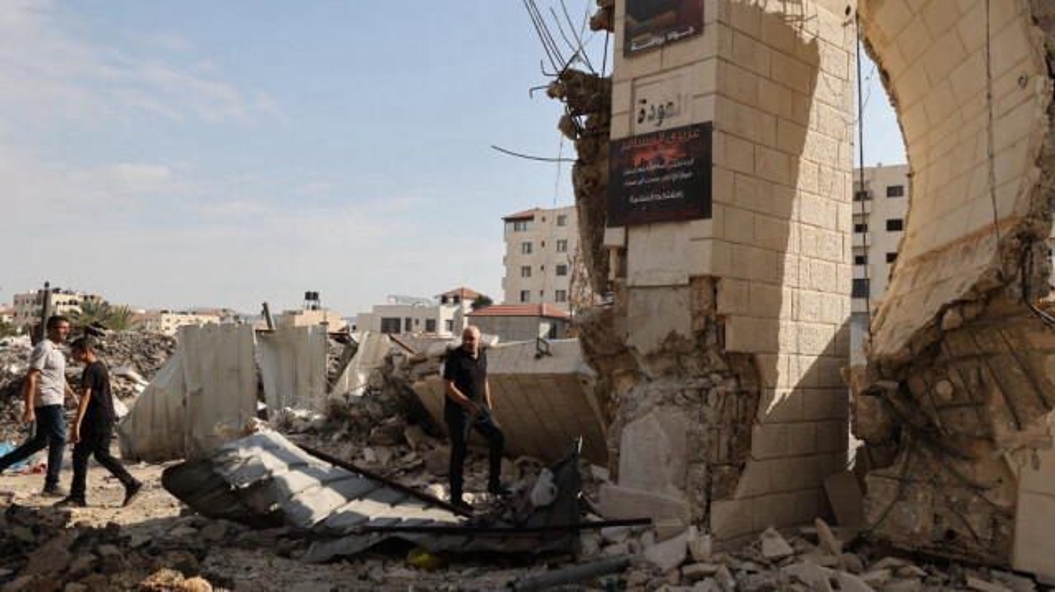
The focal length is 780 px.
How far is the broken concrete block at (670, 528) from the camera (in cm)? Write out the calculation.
Opposite edges: (655, 534), (686, 523)
Physical size ≈ 22.0 cm
Apparent size = √((686 − 655)² + (534 − 523)²) = 33 px
Distance from the camera = focal length × physical size ÷ apparent size = 780 × 22.0 ÷ 33 = 520.0 cm
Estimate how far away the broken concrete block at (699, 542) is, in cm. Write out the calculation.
Opposite edges: (696, 527), (696, 561)
Physical size ≈ 21.8 cm
Apparent size = 561 − 527 = 34 px
Distance from the camera = focal length × physical size ÷ apparent size = 780 × 21.8 ÷ 34 = 500.1 cm
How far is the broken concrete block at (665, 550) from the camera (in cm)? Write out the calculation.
Opposite edges: (643, 556), (688, 539)
Physical size ≈ 30.0 cm
Apparent size = √((688 − 643)² + (556 − 539)²) = 48 px
Distance from the camera = focal length × physical size ÷ apparent size = 780 × 30.0 ÷ 48 = 487.5 cm
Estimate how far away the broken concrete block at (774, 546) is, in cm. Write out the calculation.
Opposite edges: (760, 551), (794, 551)
Physical size ≈ 22.9 cm
Apparent size = 794 − 760 = 34 px
Distance from the camera = focal length × physical size ÷ apparent size = 780 × 22.9 ÷ 34 = 525.4 cm
